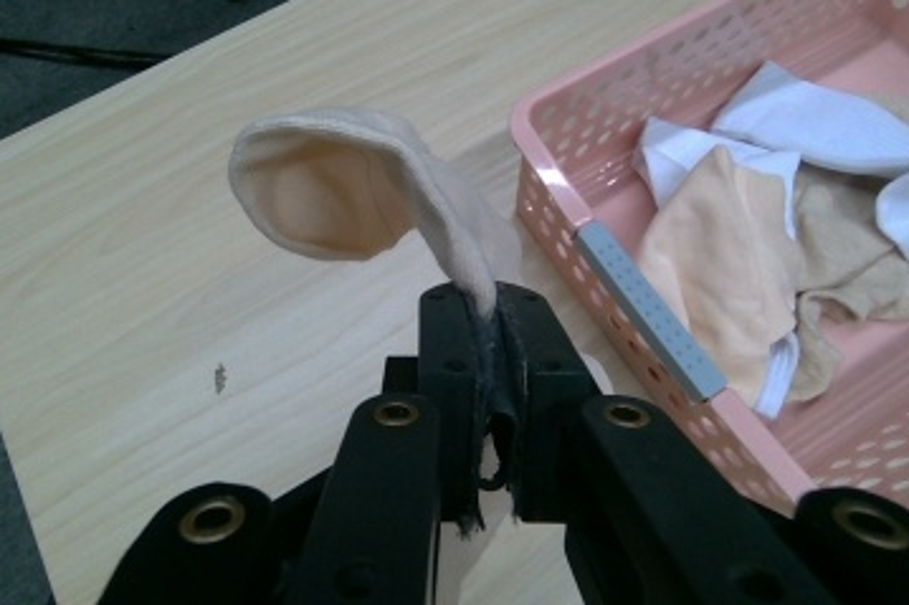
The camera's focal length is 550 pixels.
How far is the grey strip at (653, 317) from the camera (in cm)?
20.2
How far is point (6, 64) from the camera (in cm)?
121.1
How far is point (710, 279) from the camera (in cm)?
25.5
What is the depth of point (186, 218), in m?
0.326
